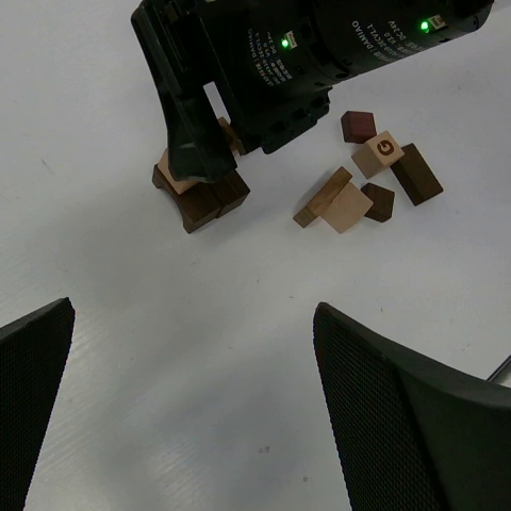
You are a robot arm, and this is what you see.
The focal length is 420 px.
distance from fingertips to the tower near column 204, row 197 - 0.209m
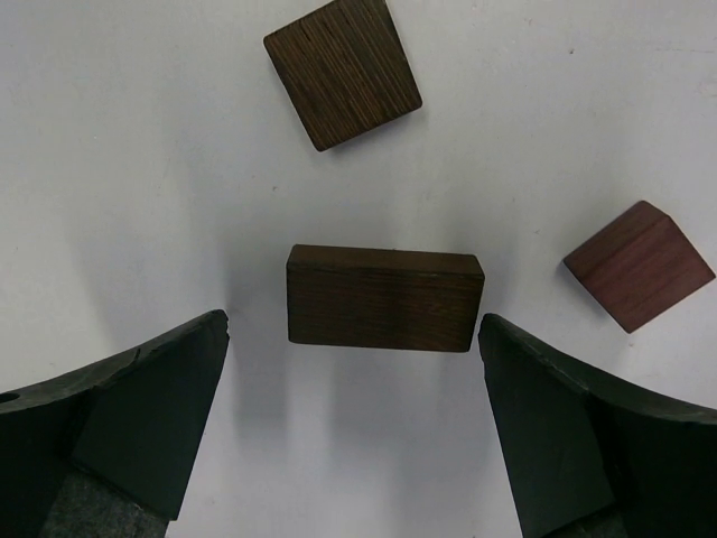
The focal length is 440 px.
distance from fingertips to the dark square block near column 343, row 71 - 0.079m
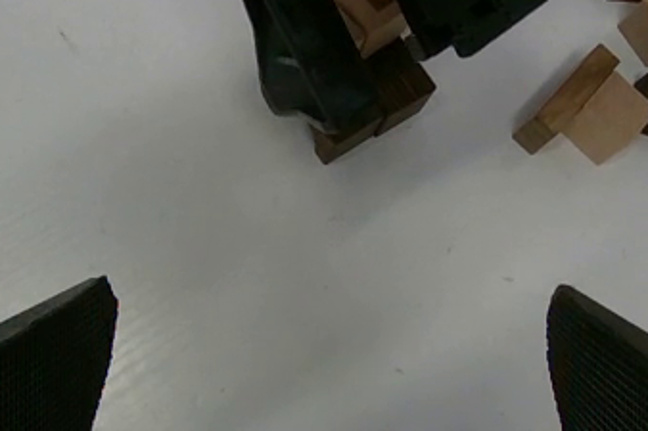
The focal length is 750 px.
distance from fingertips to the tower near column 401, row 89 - 0.217m
